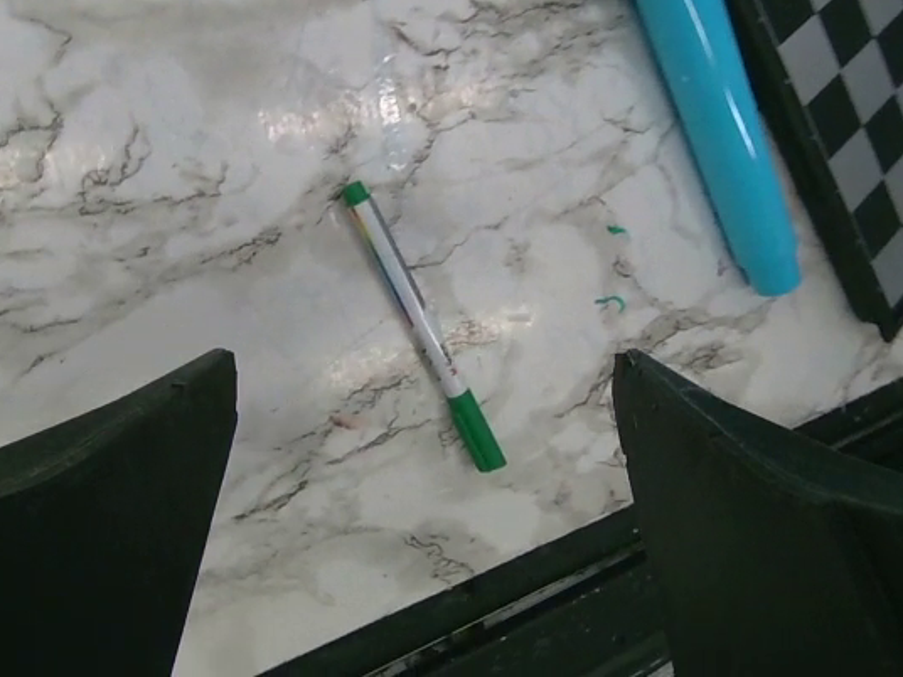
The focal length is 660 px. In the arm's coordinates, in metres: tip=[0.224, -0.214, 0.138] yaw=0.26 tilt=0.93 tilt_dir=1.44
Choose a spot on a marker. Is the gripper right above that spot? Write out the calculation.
Marker: at (472, 428)
Where the gripper would land: (293, 317)
Gap right in the picture ~ 0.075 m
Gap up in the picture ~ -0.051 m
Picture right, in the arm's axes = (cos(yaw), sin(yaw)) = (cos(0.26), sin(0.26)) = (0.966, 0.257)
Picture up, in the arm's axes = (-sin(yaw), cos(yaw)) = (-0.257, 0.966)
Move = gap right * picture right + gap up * picture up = 0.075 * (0.966, 0.257) + (-0.051) * (-0.257, 0.966) = (0.086, -0.030) m
Goal = tip + move = (0.224, -0.214) + (0.086, -0.030) = (0.310, -0.244) m
Length of the move = sqrt(0.086**2 + (-0.030)**2) = 0.091 m
Lined up (within 0.02 m)? 0.091 >= 0.02, so no
